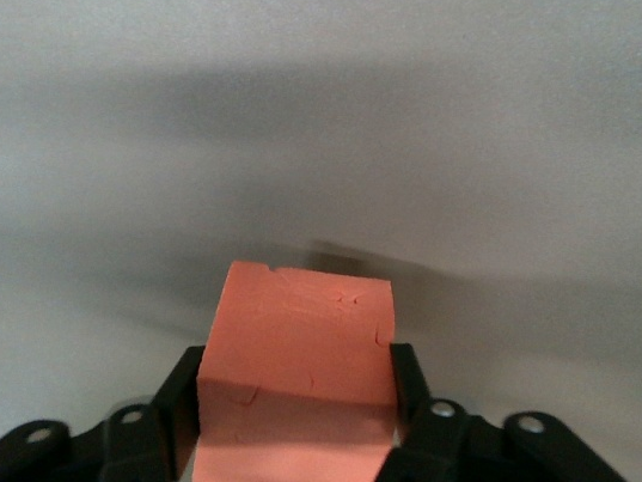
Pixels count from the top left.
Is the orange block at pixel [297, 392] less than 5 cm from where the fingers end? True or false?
True

